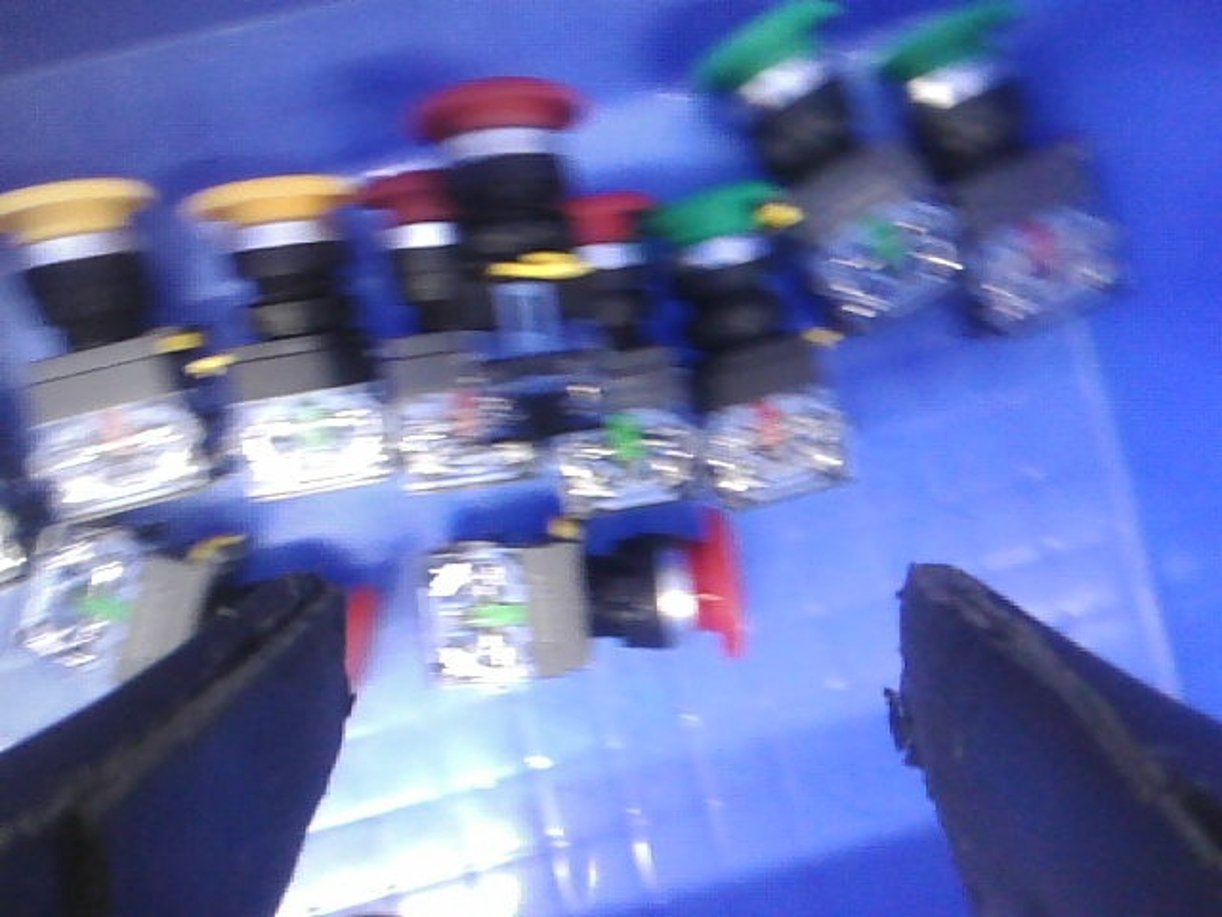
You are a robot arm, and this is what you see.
Operator: Roughly how long would you say the dark red domed push button at <503, 100> is (cm)?
Robot: 3.6
